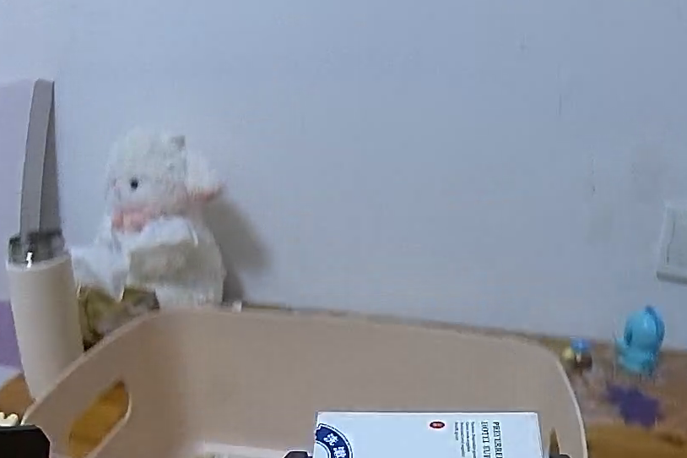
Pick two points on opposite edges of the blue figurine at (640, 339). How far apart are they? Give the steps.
Physical span ≈ 7.8 cm
Edge pixels: (630, 374), (650, 305)
Span in the image = sqrt((650 - 630)^2 + (374 - 305)^2) = 72 px
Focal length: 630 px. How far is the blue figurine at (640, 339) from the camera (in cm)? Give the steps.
Distance from the camera = focal length * physical span / span in the image = 630 * 7.8 / 72 = 68.2 cm
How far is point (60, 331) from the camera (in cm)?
49.3
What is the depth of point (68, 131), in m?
0.71
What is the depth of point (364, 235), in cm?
72.6
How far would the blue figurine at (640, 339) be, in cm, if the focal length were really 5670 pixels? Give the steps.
Distance from the camera = focal length * physical span / span in the image = 5670 * 7.8 / 72 = 614.2 cm
